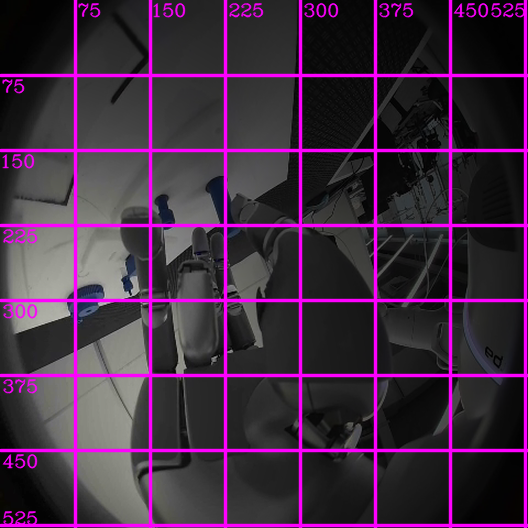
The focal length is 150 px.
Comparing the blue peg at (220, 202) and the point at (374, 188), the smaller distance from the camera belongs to the blue peg at (220, 202).
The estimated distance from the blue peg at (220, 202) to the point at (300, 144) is 0.12 meters.
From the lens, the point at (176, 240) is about 0.19 meters away.
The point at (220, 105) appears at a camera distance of 0.07 meters.
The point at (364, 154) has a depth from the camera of 0.47 meters.
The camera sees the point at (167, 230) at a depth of 0.15 meters.
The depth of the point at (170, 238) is 0.17 meters.
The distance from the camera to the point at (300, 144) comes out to 0.16 meters.
